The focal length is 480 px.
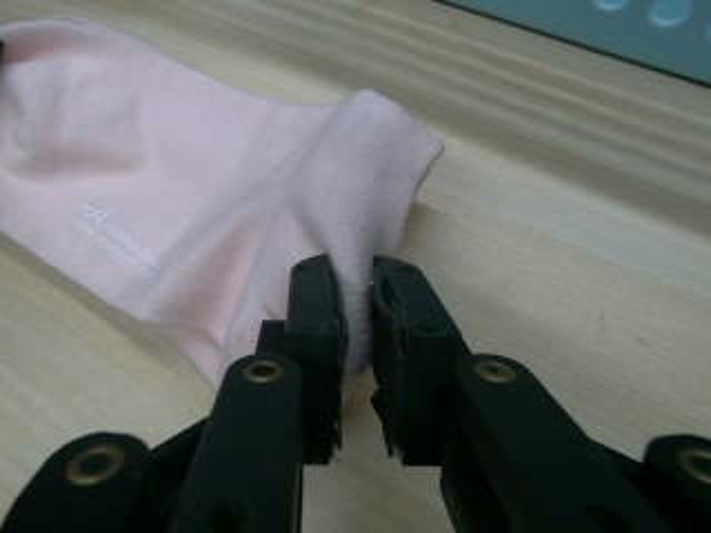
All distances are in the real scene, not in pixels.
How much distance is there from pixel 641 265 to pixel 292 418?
0.12m

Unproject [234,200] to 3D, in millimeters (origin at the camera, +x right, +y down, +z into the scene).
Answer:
(-34, -18, 133)

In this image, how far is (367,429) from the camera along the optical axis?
131 mm

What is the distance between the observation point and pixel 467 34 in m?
0.17

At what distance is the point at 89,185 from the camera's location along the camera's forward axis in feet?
0.50

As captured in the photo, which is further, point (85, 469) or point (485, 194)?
point (485, 194)

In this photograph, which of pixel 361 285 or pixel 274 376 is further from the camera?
pixel 361 285

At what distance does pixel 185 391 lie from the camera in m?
0.14

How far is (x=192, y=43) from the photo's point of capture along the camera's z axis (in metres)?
0.18

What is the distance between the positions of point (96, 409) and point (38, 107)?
98 millimetres

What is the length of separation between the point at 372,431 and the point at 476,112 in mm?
104

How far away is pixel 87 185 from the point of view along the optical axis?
15.2 centimetres

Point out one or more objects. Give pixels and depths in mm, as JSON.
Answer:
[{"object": "sock", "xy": [174, 189], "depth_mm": 146}]

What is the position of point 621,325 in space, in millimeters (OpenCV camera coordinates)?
(71, 16, 136)

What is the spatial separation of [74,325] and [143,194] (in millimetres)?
47

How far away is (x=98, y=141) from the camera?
151 mm

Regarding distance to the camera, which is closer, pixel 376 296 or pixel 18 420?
pixel 376 296

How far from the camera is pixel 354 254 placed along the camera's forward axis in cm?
9.8
